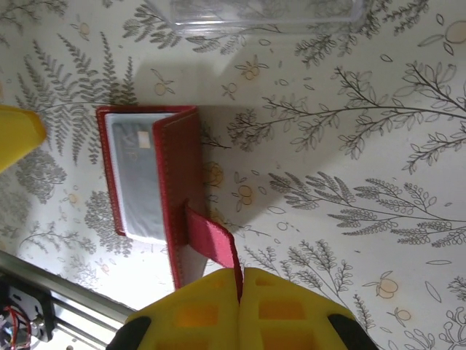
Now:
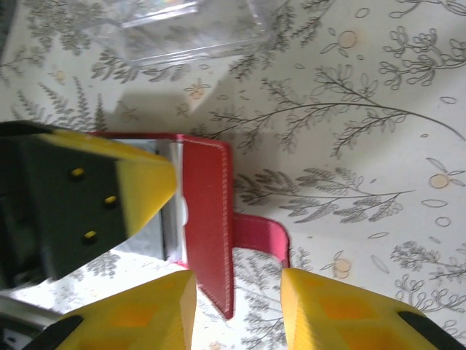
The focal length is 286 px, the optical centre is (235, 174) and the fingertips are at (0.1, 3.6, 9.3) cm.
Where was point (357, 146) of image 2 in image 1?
[437, 163]
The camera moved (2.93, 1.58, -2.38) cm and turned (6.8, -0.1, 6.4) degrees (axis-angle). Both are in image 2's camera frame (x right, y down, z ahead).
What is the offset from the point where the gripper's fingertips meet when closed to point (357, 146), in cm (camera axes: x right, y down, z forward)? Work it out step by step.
Same point in image 1: (437, 163)
Lens distortion: small
Without the rotation = (437, 163) rotated by (-6.8, 0.1, -6.4) degrees = (437, 174)
Shift in x = 437 - 357 = 80 px
Pixels from centre = 437 - 235 = 202 px
Depth = (focal length × move right - pixels from centre × move ahead) / shift = (286 × 2.93 - 202 × (-2.38)) / 80 = (837.98 - (-480.76)) / 80 = 1318.74 / 80 = 16.5 cm
Right of the camera = (x - centre x) × depth / focal length = (357 - 235) × 16.5 / 286 = 7.0 cm
Down from the camera = (y - centre y) × depth / focal length = (146 - 174) × 16.5 / 286 = -1.6 cm
From the fingertips = (right, down, depth) - fingertips = (7.0, -1.6, 16.5) - (0.1, 3.6, 9.3) = (6.9, -5.2, 7.2) cm
Would closing now pinch that exact spot? no
